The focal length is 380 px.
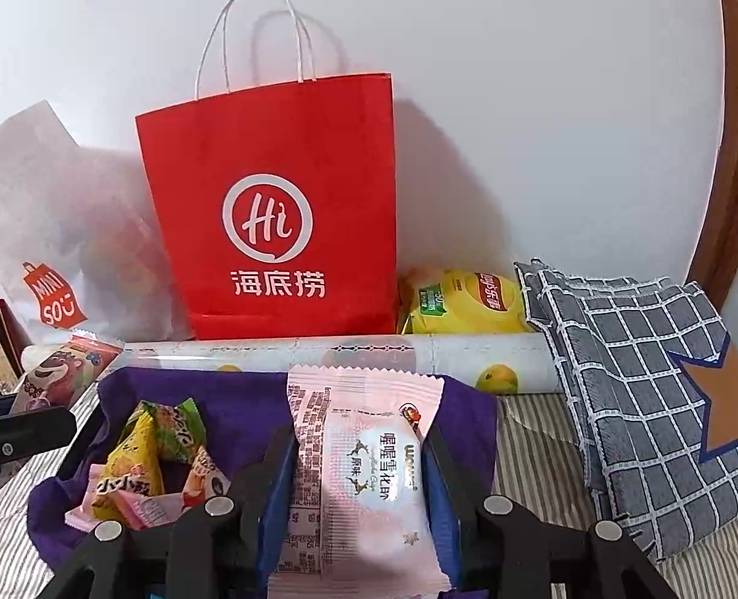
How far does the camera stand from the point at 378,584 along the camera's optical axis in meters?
0.083

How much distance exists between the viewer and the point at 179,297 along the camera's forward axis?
0.409m

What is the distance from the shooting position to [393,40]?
1.038 feet

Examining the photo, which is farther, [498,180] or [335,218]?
[498,180]

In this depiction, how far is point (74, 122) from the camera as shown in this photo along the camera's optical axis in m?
0.347

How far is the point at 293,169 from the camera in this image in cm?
28.9

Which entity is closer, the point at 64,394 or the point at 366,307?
the point at 64,394

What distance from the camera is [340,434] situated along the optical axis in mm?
102

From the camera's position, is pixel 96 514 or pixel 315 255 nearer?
pixel 96 514

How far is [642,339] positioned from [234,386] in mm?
405

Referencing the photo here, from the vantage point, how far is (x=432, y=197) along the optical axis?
41.0cm

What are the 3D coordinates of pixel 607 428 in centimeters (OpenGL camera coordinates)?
(17.6, -8.9, -22.7)

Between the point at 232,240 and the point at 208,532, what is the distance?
0.301 m

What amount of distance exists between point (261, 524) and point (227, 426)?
0.264 meters

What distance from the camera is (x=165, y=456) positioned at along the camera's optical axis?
10.04 inches

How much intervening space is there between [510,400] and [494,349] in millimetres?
54

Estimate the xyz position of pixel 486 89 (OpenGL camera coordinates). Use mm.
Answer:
(122, 220, -338)
